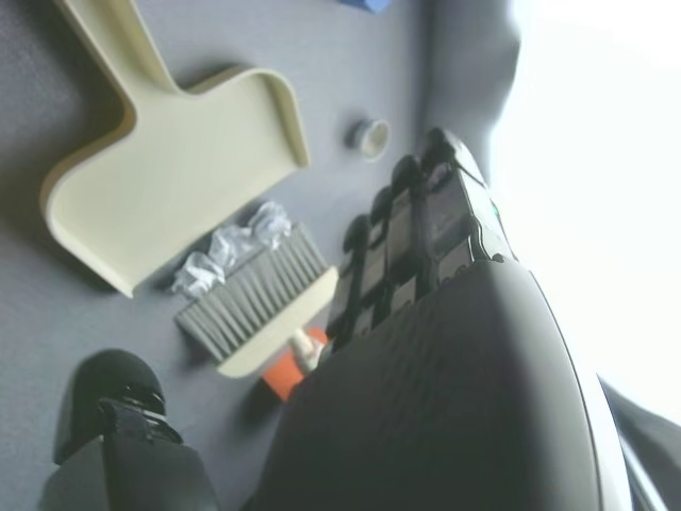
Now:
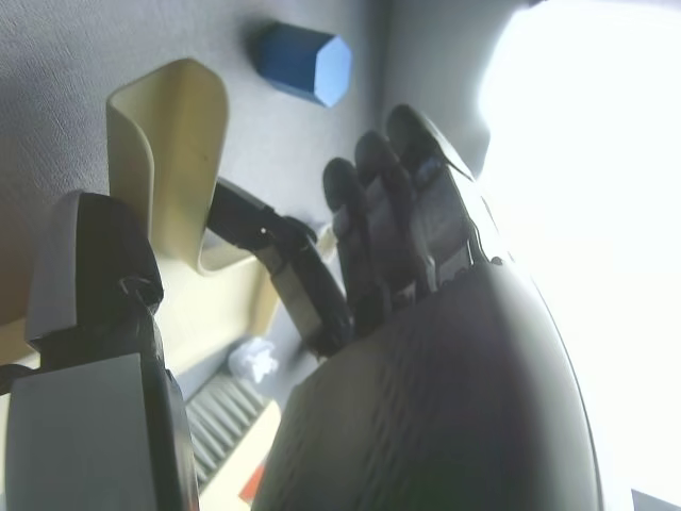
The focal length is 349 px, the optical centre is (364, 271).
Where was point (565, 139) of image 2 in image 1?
[596, 48]
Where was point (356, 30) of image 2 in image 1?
out of view
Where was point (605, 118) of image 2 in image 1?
[632, 26]
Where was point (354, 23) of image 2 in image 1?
out of view
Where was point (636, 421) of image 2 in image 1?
[660, 343]
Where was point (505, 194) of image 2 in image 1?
[543, 105]
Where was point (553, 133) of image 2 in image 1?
[585, 42]
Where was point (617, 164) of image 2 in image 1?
[644, 72]
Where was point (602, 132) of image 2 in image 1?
[630, 40]
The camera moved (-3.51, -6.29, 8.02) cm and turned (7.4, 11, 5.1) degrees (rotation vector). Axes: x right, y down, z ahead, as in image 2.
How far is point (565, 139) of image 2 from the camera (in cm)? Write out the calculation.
Match in image 1: (596, 48)
Lens distortion: small
Corrected for the turn = (596, 48) rotated by (-7.4, -11, -5.1) degrees = (483, 110)
Disparity in x = 483 − 565 = -82 px
Pixels from centre = 483 − 364 = 119 px
Depth = (focal length × move right − pixels from centre × move ahead) / disparity = (349 × (-3.51) − 119 × 8.02) / (-82) = (-1224.99 − 954.38) / (-82) = -2179.37 / (-82) = 26.6 cm
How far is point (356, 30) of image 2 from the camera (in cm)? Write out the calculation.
Match in image 1: out of view, so can't triangulate
Estimated depth ≈ 23.8 cm
